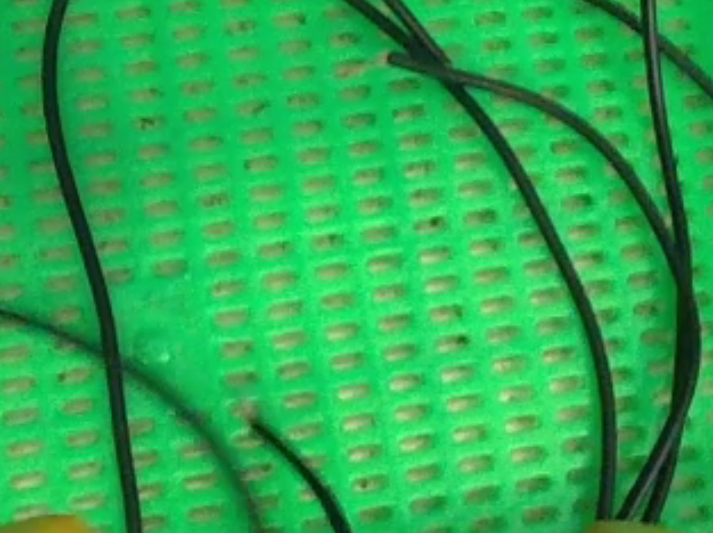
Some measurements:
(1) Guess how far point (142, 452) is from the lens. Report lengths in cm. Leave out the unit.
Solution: 19
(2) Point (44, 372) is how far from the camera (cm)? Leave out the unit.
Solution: 18
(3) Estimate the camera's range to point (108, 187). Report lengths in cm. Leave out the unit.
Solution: 19
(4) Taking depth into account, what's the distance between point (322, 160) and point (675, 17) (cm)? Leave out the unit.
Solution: 9
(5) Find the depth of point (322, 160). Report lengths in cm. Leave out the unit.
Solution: 20
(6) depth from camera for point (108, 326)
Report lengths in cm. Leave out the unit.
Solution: 18
